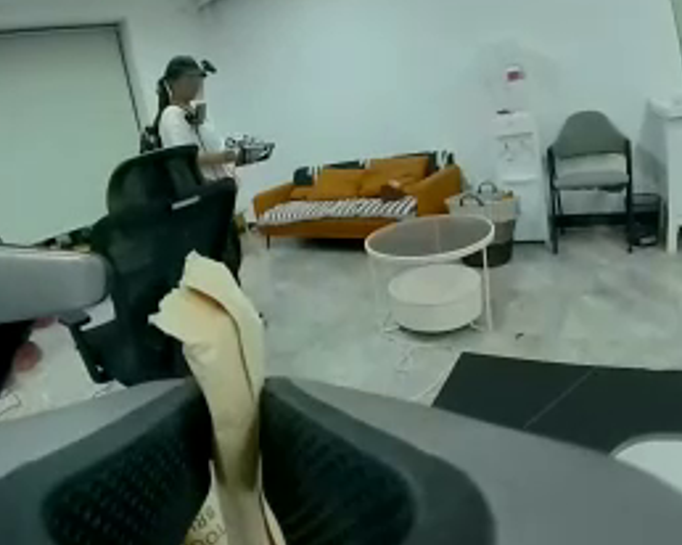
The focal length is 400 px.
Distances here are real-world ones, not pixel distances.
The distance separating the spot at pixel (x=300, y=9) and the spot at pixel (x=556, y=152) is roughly 8.5 ft.
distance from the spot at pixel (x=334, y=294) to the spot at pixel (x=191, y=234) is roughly 5.5 ft
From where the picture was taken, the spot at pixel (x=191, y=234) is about 4.0 ft away.
